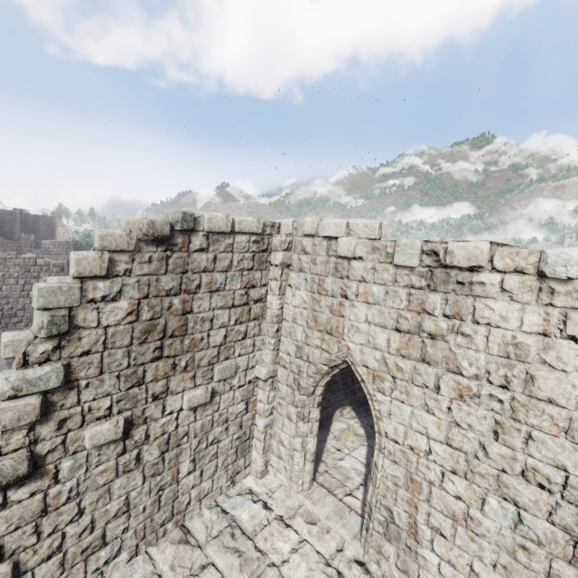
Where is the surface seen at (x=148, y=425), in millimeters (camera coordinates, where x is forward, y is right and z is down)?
(5648, -2745, 2674)

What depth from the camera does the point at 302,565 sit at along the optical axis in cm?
584

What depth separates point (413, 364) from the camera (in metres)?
5.08

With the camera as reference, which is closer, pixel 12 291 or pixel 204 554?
pixel 204 554

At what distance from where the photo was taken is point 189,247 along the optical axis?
221 inches

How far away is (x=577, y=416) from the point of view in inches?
144

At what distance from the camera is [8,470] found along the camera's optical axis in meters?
4.11

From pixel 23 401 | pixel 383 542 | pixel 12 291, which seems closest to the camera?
pixel 23 401

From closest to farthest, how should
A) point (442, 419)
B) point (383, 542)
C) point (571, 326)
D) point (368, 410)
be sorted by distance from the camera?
point (571, 326) → point (442, 419) → point (383, 542) → point (368, 410)

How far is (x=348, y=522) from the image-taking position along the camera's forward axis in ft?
21.9

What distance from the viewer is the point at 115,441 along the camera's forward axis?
522 cm

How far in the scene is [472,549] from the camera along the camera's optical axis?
4676mm

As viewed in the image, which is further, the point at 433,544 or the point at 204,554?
the point at 204,554

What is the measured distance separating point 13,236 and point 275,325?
6160cm

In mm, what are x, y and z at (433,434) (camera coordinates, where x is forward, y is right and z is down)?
(4965, 2475, 2506)

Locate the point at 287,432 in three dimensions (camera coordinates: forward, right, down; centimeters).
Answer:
(737, -3, 365)

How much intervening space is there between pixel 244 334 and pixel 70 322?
11.2 feet

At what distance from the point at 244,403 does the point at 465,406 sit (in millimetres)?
4926

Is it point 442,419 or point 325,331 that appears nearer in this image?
point 442,419

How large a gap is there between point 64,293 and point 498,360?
6508 millimetres

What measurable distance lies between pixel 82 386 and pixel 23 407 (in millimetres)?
725

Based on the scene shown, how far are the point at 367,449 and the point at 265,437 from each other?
3910mm

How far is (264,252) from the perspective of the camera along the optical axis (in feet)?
22.7
